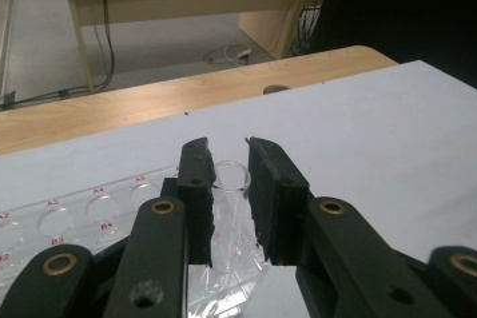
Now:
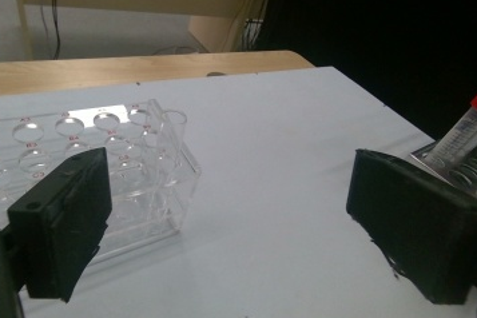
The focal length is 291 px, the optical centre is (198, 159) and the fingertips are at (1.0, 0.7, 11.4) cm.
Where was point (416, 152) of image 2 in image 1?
out of view
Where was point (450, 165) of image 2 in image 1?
out of view
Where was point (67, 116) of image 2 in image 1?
[100, 193]
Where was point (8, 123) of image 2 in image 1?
[34, 210]
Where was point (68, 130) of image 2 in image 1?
[101, 212]
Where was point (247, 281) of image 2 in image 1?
out of view
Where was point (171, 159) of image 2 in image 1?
[228, 248]
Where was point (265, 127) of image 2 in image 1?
[341, 155]
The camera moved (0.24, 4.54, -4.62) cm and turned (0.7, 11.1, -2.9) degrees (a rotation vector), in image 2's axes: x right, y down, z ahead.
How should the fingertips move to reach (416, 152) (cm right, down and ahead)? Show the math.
Match in image 1: out of view, so can't triangulate
Depth ≈ 26.3 cm
Right of the camera ≈ 19.9 cm
Down from the camera ≈ -0.6 cm
From the fingertips = (right, down, depth) − fingertips = (19.9, -0.6, 26.3) − (1.0, 0.7, 11.4) = (18.9, -1.3, 14.9) cm
Is that point where the fingertips would close? no
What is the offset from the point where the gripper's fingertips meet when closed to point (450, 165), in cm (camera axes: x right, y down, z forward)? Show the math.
Match in image 1: out of view, so can't triangulate
Depth ≈ 26.2 cm
Right of the camera ≈ 23.0 cm
Down from the camera ≈ 0.5 cm
From the fingertips = (right, down, depth) − fingertips = (23.0, 0.5, 26.2) − (1.0, 0.7, 11.4) = (22.0, -0.2, 14.8) cm
Is that point where the fingertips would close? no
